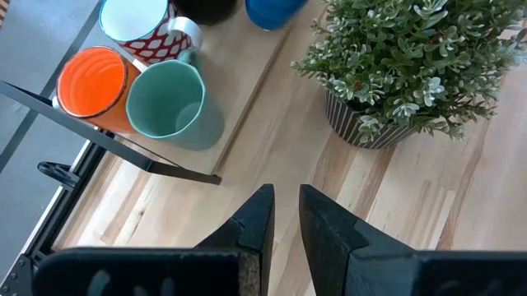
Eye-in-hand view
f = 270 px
Operator: With respect to the orange mug at (x=97, y=76), does a rightward slide of the gripper in the camera image move it away from it or toward it?
Robot: away from it
Operator: Seen from the wrist camera, should the robot steer its gripper right or left to retreat from the red-patterned white mug at (x=154, y=34)?
Robot: right
Operator: Coming at the orange mug at (x=97, y=76) from the side nearest the gripper: is that from the right or left in the image?
Robot: right
